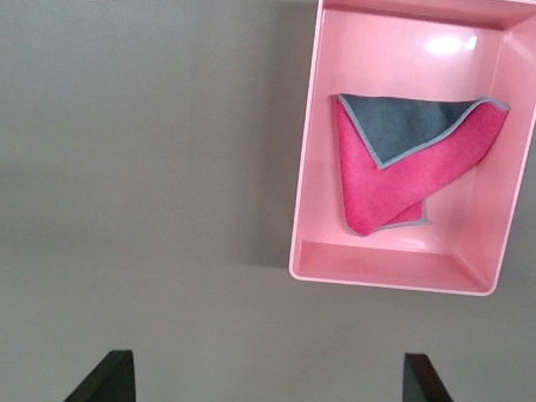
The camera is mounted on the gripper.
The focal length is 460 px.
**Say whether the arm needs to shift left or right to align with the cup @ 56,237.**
not in this picture

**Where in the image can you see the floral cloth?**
floral cloth not visible

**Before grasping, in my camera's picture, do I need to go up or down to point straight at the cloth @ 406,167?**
up

